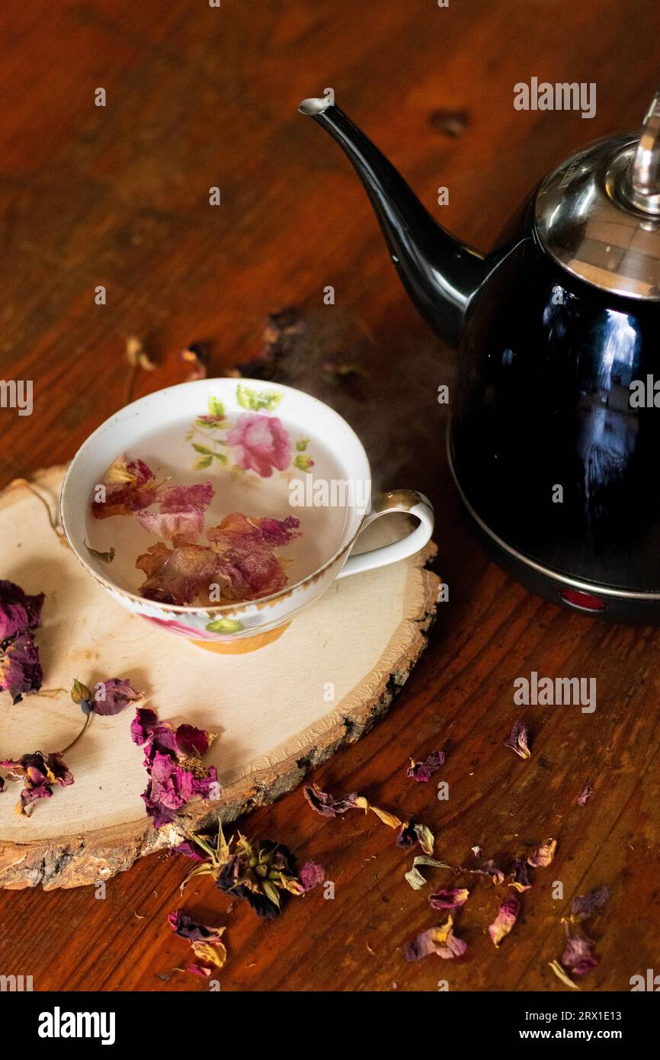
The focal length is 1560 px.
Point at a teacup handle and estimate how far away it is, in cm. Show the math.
Position in the image: (397, 546)
Edge pixels: (345, 576), (424, 496)
Apparent span = √((424 - 345)² + (576 - 496)²) = 112 px
True span ≈ 3.5 cm
Depth = focal length × true span / apparent span = 1560 × 3.5 / 112 = 48.8 cm
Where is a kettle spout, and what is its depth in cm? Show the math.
Position in the image: (408, 230)
Edge pixels: (323, 97), (463, 317)
Apparent span = √((463 - 323)² + (317 - 97)²) = 261 px
True span ≈ 8.4 cm
Depth = focal length × true span / apparent span = 1560 × 8.4 / 261 = 50.2 cm
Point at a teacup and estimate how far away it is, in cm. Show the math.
Position in the image: (246, 480)
Edge pixels: (62, 489), (430, 509)
Apparent span = √((430 - 62)² + (509 - 489)²) = 369 px
True span ≈ 12.0 cm
Depth = focal length × true span / apparent span = 1560 × 12.0 / 369 = 50.7 cm
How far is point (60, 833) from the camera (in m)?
0.465
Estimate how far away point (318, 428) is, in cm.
51.4
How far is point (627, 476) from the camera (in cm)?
45.9
